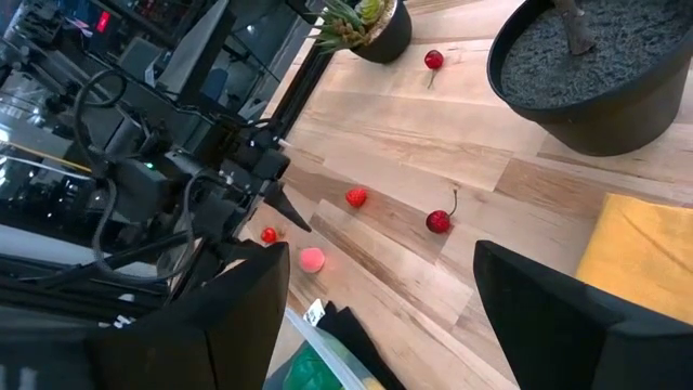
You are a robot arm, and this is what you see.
does the gripper need to shift left to line up with the white tag at 314,314
[A] Yes
[B] No
Answer: [A] Yes
camera image wise should i go up or down to be aiming at the white tag at 314,314
[A] up
[B] down
Answer: [B] down
How much more forward travel do the fingers need to be level with the white tag at 314,314?
[A] 0.250 m
[B] 0.428 m
Answer: [A] 0.250 m
How far apart sideways are the gripper tips and the red strawberry at 357,195, and in what direction in m?
Answer: 0.007 m to the left
